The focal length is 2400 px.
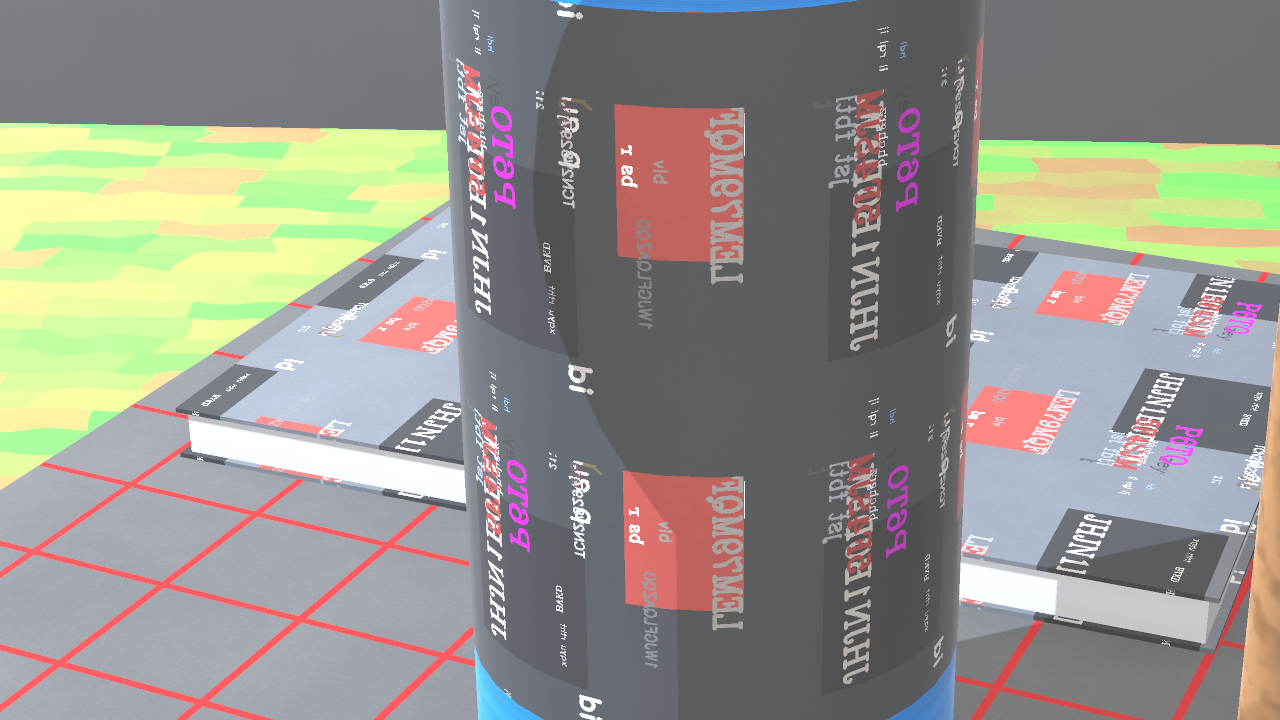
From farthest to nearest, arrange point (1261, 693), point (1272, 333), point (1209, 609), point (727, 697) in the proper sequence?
point (1272, 333), point (1209, 609), point (727, 697), point (1261, 693)

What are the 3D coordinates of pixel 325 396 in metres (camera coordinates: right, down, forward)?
(-0.068, 0.008, 0.522)

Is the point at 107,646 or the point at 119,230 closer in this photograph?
the point at 107,646

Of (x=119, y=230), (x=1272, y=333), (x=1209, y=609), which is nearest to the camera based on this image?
(x=1209, y=609)

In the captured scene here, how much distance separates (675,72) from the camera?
0.302m

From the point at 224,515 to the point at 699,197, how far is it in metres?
0.218

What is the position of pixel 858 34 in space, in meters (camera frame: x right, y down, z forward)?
(0.028, -0.041, 0.304)

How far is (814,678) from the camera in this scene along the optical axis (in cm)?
34.2

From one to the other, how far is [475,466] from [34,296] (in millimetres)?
289

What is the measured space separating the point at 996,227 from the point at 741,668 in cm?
32.2

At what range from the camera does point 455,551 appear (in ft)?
1.583

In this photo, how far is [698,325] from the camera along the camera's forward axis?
0.316 m

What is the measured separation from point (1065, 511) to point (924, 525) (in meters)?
0.131

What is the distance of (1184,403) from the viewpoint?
0.512 meters

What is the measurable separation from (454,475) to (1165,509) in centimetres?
14.4

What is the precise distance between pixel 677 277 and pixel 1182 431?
0.710 ft

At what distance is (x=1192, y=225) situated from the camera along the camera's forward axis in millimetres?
639

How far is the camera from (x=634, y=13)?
0.985ft

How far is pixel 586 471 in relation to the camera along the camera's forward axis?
0.331 metres

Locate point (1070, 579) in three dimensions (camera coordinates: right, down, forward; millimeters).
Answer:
(81, 41, 450)

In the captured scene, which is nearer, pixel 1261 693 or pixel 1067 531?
pixel 1261 693

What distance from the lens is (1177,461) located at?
1.598 feet

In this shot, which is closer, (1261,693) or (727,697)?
(1261,693)
